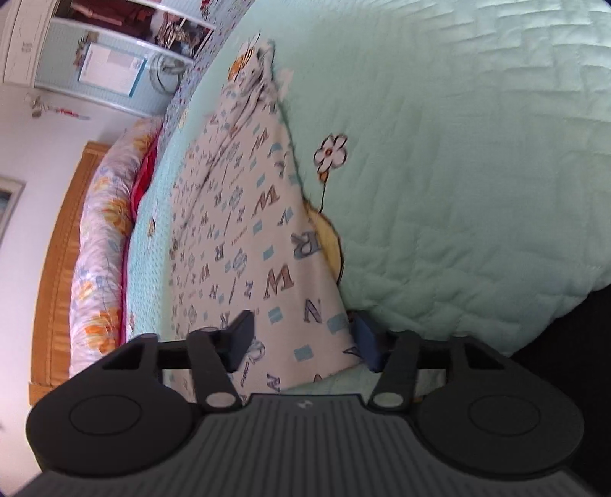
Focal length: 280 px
Prompt: How much distance separates the camera from pixel column 173, row 69, in inches? Leave out the unit.
Response: 76.3

Prompt: Let me know the depth of pixel column 510, row 260. Use inches. Leave out the unit.
Response: 3.7

Prompt: Depth to pixel column 100, row 147, please. Use inches. Leave out the unit.
Response: 61.4

Prompt: What's the extra depth of pixel column 365, row 34 beyond pixel column 354, row 308, in inches? Leave out the unit.
Response: 1.4

Prompt: Tell me the distance from the viewpoint to pixel column 487, row 243. Use inches. Leave out the unit.
Response: 4.0

Prompt: Estimate the distance that separates pixel column 365, row 34 and pixel column 173, row 69. Use inches. Leave out the unit.
Response: 100.9

Prompt: What's the z-distance of pixel column 204, row 152 from the camera, in inches? Leave out the unit.
Response: 17.5

